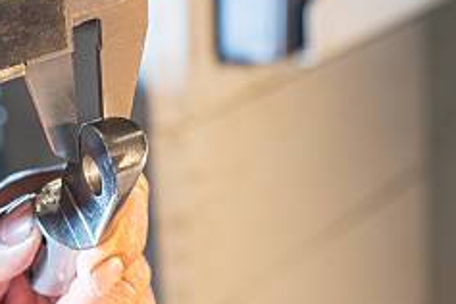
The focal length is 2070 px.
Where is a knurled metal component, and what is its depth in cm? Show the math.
Position in the image: (87, 199)
Edge pixels: (39, 293), (127, 120)
Size in the image = √((127 - 39)² + (293 - 120)²) = 194 px
Real size ≈ 5.7 cm
Distance from the camera = focal length × real size / size in the image = 2070 × 5.7 / 194 = 60.8 cm
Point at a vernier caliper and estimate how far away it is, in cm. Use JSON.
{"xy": [50, 58], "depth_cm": 56.7}
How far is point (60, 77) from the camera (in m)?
0.581
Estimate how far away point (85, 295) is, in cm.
64.4
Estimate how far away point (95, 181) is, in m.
0.597
